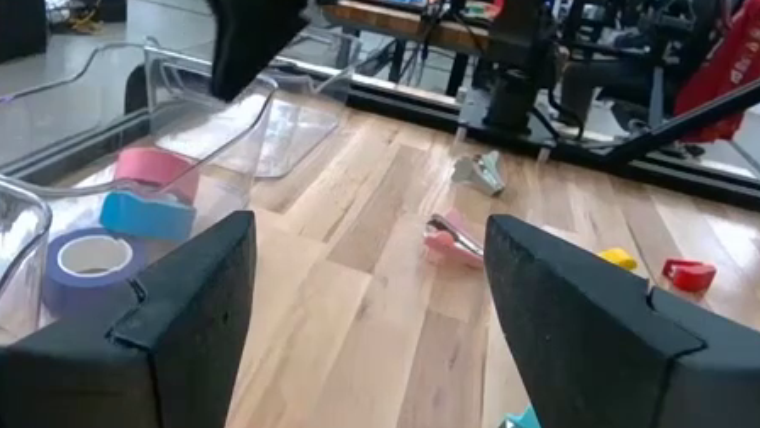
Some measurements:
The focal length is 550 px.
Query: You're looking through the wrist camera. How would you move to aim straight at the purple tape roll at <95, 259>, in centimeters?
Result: 15.1 cm left / 12.0 cm down
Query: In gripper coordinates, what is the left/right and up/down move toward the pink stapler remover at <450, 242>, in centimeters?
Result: 9.4 cm right / 17.4 cm down
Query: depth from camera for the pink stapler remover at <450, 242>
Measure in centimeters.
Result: 46.3 cm
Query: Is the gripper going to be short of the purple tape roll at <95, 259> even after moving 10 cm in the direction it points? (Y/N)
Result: Y
